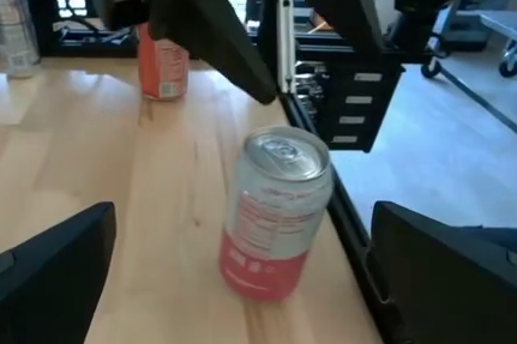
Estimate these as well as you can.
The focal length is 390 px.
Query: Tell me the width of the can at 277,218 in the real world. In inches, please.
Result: Just about 2.3in.
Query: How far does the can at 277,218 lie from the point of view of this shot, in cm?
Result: About 22.9cm from the camera.
